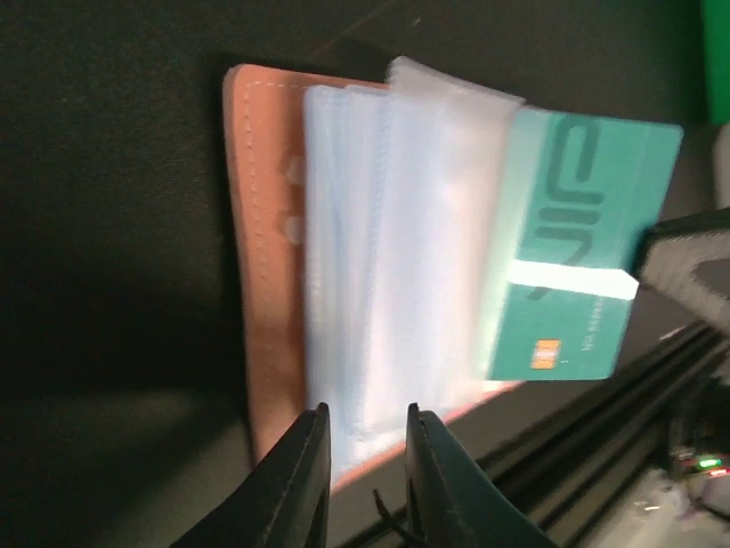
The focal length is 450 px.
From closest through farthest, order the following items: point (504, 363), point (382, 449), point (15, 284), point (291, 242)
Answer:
1. point (15, 284)
2. point (291, 242)
3. point (382, 449)
4. point (504, 363)

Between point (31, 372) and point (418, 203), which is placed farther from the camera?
point (418, 203)

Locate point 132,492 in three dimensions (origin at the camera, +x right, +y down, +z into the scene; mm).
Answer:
(-46, 43, 88)

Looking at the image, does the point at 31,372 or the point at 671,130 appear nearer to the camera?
the point at 31,372

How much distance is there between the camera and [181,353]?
0.092 metres

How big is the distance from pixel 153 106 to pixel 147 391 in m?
0.054

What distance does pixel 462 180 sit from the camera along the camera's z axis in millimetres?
122

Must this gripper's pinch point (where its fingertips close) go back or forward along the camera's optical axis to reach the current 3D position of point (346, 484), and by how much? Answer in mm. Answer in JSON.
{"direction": "forward", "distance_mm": 29}

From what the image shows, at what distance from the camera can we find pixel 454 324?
0.131 m

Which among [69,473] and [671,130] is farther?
[671,130]

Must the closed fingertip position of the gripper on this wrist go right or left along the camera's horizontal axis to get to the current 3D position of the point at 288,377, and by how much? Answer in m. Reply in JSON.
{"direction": "left", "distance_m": 0.018}

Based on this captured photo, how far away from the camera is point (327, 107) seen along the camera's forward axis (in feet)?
0.306

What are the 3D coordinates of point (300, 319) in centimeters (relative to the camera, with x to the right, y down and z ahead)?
(-1.5, 0.9, 10.1)

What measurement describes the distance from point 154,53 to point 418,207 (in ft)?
0.215

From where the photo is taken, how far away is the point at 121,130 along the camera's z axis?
0.262ft

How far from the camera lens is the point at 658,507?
337 millimetres

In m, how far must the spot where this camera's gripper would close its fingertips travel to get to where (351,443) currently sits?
0.019

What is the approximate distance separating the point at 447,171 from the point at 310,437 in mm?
75

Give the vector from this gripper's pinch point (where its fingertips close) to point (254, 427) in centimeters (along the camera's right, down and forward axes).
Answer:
(-2.6, 0.1, 0.5)

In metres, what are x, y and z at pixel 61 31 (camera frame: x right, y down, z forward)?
(-0.050, -0.040, 0.072)

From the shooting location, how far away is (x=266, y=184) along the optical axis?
0.092 metres

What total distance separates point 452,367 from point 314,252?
6.1 cm

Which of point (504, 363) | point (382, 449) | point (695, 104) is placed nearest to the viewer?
point (382, 449)

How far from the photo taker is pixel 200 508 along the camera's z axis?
0.098 metres

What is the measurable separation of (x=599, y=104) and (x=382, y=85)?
0.143 m

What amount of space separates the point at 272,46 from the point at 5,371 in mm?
80

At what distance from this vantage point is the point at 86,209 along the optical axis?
0.078 m
